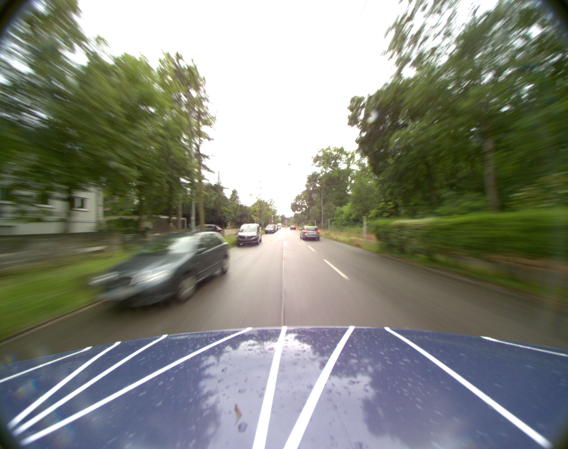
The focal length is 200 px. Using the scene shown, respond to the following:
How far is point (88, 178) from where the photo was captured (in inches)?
380

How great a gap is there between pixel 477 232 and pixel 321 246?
991cm

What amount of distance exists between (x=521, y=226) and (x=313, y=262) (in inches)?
238

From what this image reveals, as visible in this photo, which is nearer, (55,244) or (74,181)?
(55,244)

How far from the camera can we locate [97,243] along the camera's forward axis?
891 cm

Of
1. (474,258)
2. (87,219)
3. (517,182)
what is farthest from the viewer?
(87,219)

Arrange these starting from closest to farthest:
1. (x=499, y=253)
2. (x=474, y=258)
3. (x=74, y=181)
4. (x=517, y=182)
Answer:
(x=499, y=253) < (x=474, y=258) < (x=74, y=181) < (x=517, y=182)

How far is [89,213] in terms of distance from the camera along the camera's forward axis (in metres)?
19.2

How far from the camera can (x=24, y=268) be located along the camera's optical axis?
6416 millimetres

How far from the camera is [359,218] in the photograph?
30.1 metres

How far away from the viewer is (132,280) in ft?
12.1

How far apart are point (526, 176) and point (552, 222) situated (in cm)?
1472

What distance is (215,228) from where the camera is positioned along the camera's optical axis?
23892 millimetres

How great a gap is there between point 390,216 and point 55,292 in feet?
104

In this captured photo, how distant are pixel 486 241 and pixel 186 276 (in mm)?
7061

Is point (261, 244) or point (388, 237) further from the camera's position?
point (261, 244)

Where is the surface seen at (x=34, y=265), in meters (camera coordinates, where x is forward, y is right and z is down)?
(6.67, -8.38, 1.30)

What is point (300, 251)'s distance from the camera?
1235 cm

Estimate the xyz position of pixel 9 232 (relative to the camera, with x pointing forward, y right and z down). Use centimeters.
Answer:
(1374, -1897, 39)

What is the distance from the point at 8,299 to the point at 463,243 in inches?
420

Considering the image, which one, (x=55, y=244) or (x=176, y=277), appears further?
(x=55, y=244)

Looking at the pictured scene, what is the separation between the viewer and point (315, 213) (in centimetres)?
3619

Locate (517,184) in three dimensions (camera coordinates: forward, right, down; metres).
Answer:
(13.48, 15.70, -2.86)
